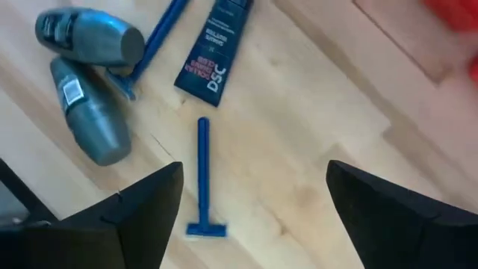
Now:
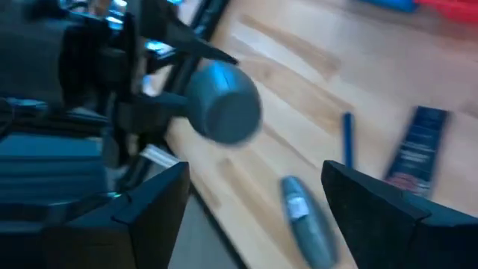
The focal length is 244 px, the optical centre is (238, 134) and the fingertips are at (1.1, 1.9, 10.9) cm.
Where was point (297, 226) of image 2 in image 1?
[70, 115]
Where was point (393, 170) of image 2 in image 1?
[196, 54]
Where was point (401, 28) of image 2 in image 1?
out of view
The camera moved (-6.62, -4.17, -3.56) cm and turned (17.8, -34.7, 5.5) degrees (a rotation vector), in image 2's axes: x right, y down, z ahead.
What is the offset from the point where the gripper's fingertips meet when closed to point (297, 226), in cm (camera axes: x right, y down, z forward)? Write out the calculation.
Match in image 1: (70, 115)
Lens distortion: small
With the camera's turn undone = (70, 115) rotated by (-17.8, 34.7, -5.5) degrees = (240, 198)
Parallax in x = 240 − 297 = -57 px
Pixels from centre = 240 − 238 = 2 px
Depth = (focal length × move right − pixels from centre × move ahead) ÷ parallax = (244 × (-6.62) − 2 × (-3.56)) ÷ (-57) = (-1615.28 − (-7.12)) ÷ (-57) = -1608.16 ÷ (-57) = 28.2 cm
Right of the camera = (x − centre x) × depth ÷ focal length = (297 − 238) × 28.2 ÷ 244 = 6.8 cm
Down from the camera = (y − centre y) × depth ÷ focal length = (226 − 134) × 28.2 ÷ 244 = 10.6 cm
Offset = (right, down, depth) − fingertips = (6.8, 10.6, 28.2) − (1.1, 1.9, 10.9) = (5.7, 8.7, 17.3) cm
Would closing now pinch that exact spot? no
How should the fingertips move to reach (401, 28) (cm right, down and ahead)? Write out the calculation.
Match in image 1: out of view, so can't triangulate
Depth ≈ 26.4 cm
Right of the camera ≈ 17.9 cm
Down from the camera ≈ -11.7 cm
Offset = (right, down, depth) − fingertips = (17.9, -11.7, 26.4) − (1.1, 1.9, 10.9) = (16.8, -13.6, 15.5) cm
Would closing now pinch that exact spot? no
